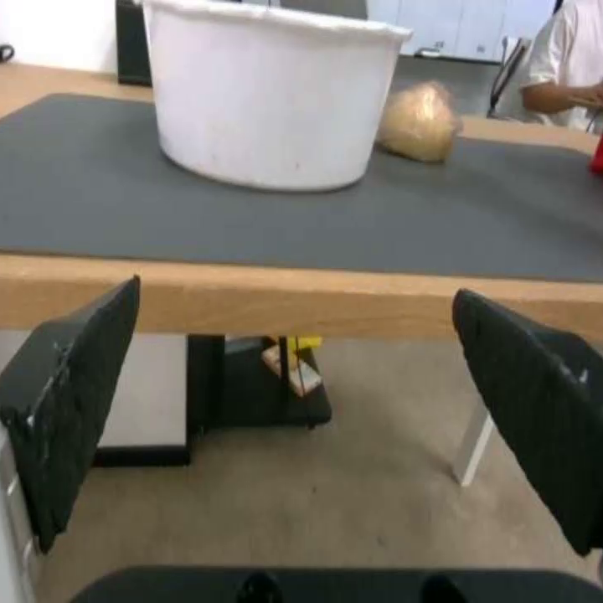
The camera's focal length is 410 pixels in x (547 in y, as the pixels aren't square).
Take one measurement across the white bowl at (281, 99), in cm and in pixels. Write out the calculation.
Actual span ≈ 18.7 cm
Edge pixels: (152, 80), (380, 114)
Apparent span = √((380 − 152)² + (114 − 80)²) = 231 px
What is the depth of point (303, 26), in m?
0.261
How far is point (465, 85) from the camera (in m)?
3.047
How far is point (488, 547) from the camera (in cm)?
105.1
